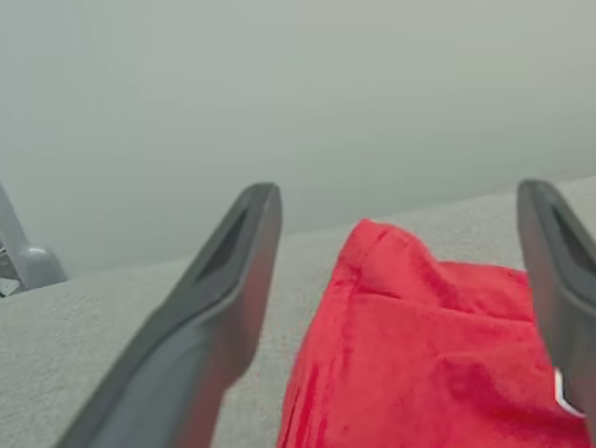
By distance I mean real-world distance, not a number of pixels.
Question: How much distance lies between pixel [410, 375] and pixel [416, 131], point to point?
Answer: ~369 mm

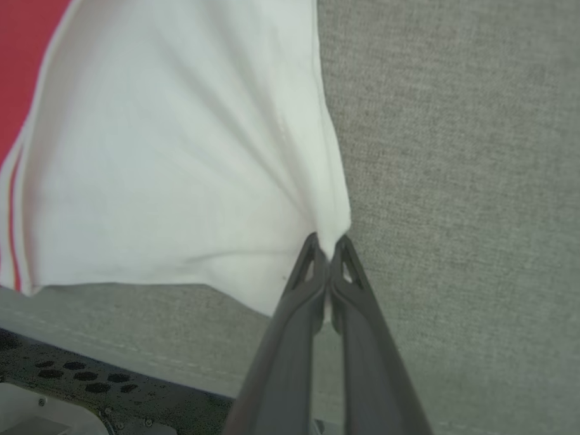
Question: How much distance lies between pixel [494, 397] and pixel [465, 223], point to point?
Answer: ~72 mm

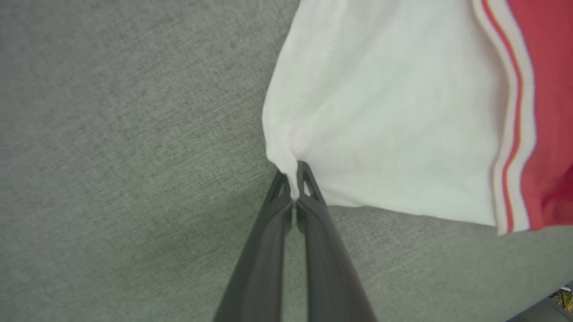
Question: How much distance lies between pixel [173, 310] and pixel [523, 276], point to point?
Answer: ~198 mm

